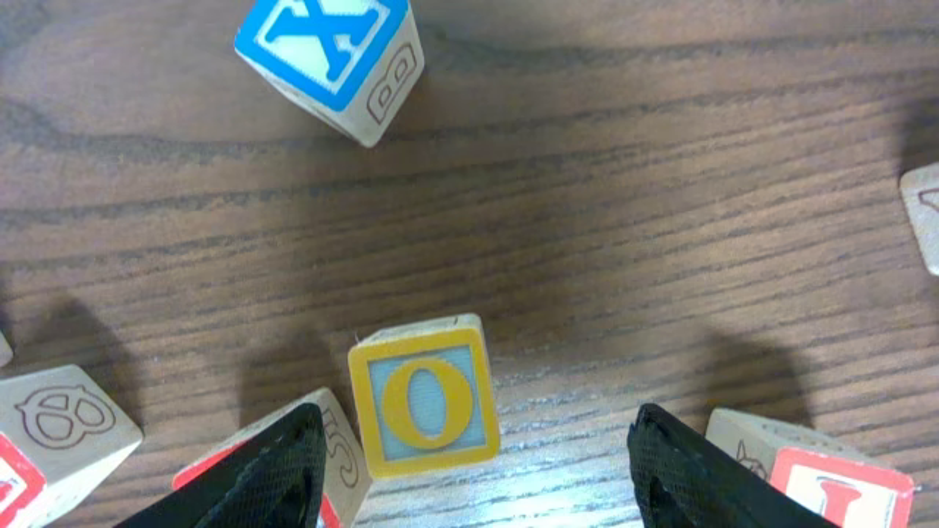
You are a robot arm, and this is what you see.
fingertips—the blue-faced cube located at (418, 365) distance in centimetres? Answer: Approximately 1.8 cm.
